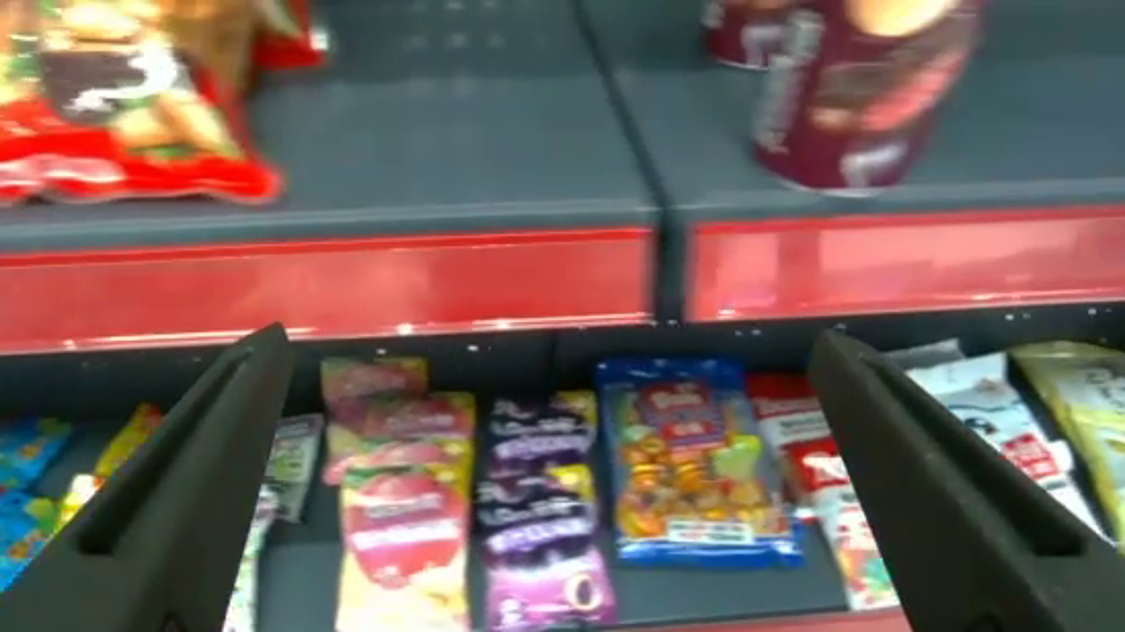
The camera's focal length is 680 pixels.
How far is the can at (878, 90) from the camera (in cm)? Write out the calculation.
Physical span ≈ 6.1 cm
Edges: (772, 65), (936, 104)
Span in the image = √((936 − 772)² + (104 − 65)²) = 169 px
Distance from the camera = focal length × physical span ÷ span in the image = 680 × 6.1 ÷ 169 = 24.5 cm
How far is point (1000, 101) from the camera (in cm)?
34.1
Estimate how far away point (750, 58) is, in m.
0.372
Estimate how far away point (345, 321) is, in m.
0.274
